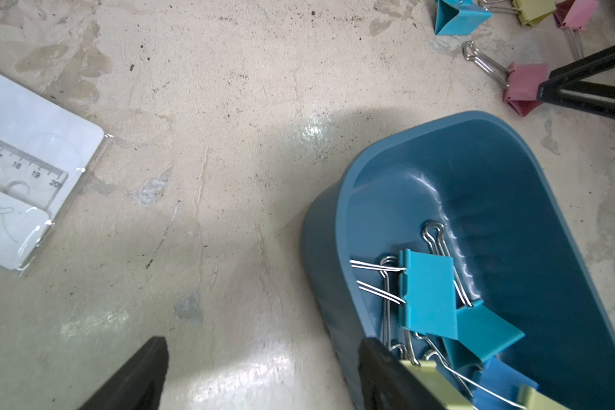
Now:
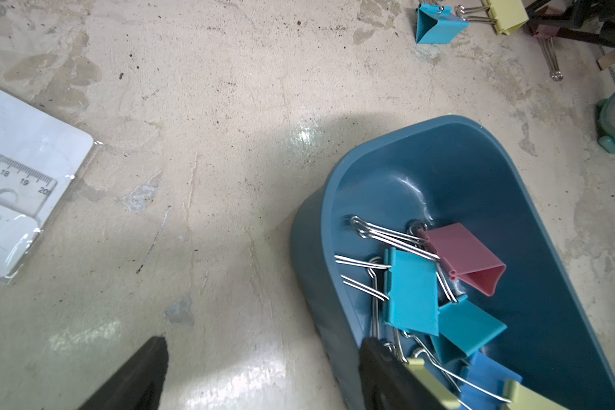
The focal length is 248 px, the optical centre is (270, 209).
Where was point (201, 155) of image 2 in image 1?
[212, 150]
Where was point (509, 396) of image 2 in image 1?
[524, 402]
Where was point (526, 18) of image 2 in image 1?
[553, 8]
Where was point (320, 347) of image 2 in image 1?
[329, 346]
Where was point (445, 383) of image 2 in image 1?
[457, 387]
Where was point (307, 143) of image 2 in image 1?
[320, 138]
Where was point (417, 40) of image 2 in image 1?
[436, 32]
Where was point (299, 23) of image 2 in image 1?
[313, 13]
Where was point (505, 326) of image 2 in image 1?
[522, 333]
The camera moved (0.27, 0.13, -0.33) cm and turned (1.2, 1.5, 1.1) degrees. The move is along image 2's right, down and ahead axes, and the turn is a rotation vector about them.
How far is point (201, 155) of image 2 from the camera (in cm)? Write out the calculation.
In image 1: (212, 150)
Lens distortion: small
Without the rotation = (212, 150) rotated by (-1.2, -1.5, -1.1) degrees = (204, 156)
Parallax in x = 204 - 201 = 3 px, too small to triangulate
Depth: about 16.5 cm
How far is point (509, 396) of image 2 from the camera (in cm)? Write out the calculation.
In image 1: (524, 402)
Lens distortion: small, but non-square pixels can throw off triangulation
Depth: about 15.9 cm
